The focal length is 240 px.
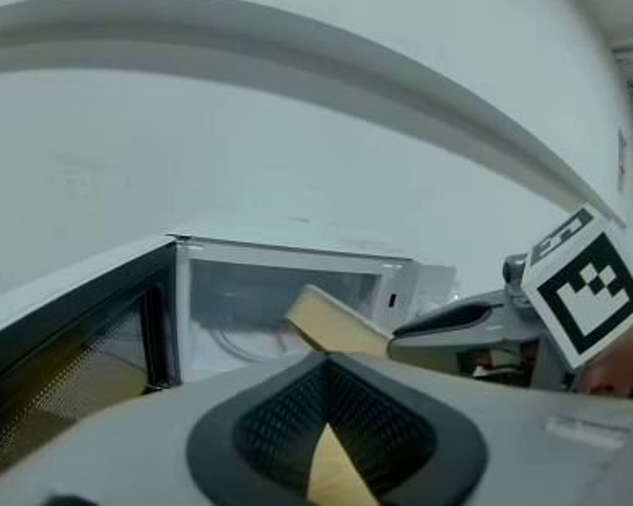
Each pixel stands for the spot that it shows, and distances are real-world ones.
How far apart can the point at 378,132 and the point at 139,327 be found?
78.2 cm

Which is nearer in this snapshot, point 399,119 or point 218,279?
point 218,279

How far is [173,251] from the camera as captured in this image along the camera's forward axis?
0.878 feet

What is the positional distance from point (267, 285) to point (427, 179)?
25.63 inches

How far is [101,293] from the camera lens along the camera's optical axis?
0.145 m

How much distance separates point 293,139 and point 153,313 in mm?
582

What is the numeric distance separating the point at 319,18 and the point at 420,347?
0.705 meters

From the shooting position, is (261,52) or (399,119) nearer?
(261,52)

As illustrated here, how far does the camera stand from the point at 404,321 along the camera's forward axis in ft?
1.243

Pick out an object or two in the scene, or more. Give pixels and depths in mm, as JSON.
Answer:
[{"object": "container", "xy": [331, 318], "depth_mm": 255}]

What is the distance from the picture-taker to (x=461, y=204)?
87.9 centimetres

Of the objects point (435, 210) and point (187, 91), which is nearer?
point (187, 91)

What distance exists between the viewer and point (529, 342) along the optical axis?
0.123 meters

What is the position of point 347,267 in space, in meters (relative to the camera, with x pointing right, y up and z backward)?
(0.045, -0.022, -0.358)

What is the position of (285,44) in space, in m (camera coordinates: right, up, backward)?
(-0.091, 0.605, -0.573)

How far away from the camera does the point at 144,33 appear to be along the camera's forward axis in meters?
0.465

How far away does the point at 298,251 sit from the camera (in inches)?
13.06

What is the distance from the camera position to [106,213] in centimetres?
56.6
